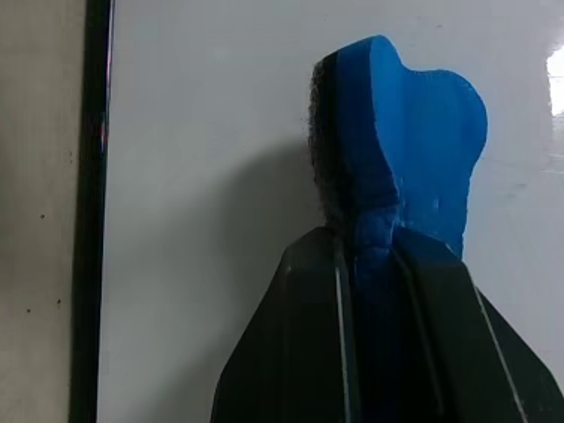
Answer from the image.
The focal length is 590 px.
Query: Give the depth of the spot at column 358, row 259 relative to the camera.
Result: 8.5 cm
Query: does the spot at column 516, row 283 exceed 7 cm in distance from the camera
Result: Yes
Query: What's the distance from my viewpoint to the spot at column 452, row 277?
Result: 7.6 cm
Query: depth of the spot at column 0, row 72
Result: 12.8 cm
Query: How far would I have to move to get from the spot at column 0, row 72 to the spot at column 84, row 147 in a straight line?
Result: 2.4 cm
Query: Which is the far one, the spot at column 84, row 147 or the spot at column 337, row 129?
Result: The spot at column 84, row 147
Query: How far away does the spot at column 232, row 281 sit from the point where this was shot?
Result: 12.0 cm
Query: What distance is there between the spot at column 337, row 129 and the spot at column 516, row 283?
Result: 5.3 cm
